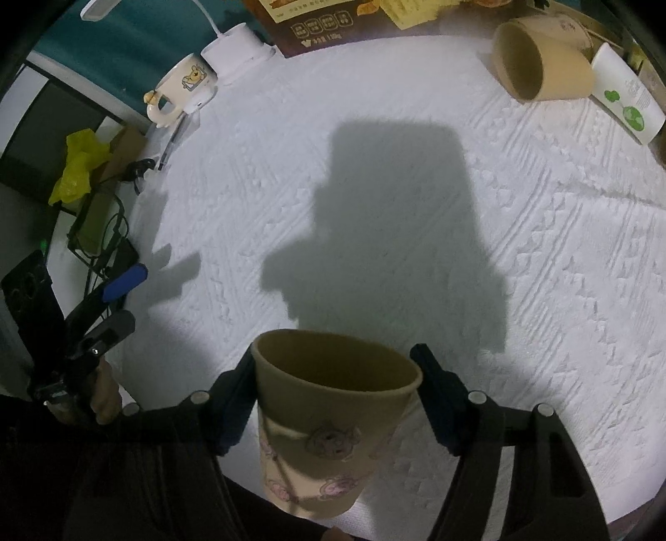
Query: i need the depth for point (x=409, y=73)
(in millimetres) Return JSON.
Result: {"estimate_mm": 175}
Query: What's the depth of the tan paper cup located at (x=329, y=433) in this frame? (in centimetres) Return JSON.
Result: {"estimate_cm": 7.0}
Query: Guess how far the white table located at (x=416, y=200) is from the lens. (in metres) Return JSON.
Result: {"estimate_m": 0.148}
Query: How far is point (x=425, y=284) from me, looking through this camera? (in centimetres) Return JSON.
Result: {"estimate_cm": 13.6}
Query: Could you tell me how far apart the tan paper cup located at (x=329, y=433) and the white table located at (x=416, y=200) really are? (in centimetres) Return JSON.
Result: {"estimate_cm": 13.5}
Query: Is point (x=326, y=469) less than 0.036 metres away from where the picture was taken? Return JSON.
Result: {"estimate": false}
